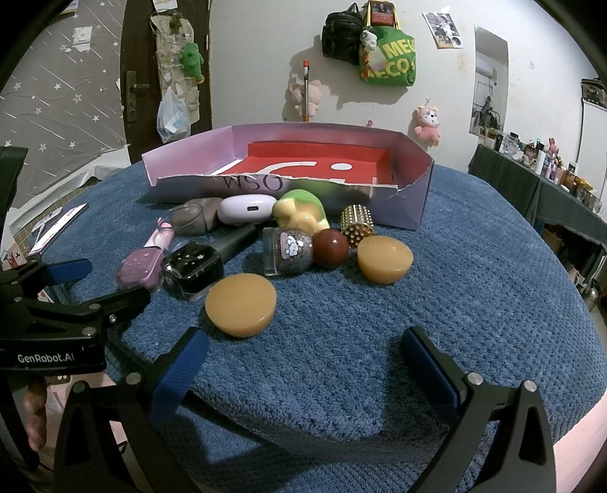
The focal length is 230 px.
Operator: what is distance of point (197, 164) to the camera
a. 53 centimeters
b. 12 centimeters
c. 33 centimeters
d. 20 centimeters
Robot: c.
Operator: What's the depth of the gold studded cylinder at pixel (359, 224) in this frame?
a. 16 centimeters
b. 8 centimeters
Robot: a.
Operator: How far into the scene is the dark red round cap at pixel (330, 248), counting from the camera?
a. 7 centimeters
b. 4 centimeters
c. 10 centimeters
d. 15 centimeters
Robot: d.
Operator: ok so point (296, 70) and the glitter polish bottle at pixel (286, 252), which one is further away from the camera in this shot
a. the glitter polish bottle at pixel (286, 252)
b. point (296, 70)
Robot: b.
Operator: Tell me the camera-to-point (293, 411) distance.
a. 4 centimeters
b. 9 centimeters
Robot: b.
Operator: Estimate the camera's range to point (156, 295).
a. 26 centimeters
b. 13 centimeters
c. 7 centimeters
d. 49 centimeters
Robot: b.
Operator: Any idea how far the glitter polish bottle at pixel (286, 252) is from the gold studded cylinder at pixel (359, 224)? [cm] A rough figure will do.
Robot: 6 centimeters
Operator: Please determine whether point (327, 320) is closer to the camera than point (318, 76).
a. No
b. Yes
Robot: b.
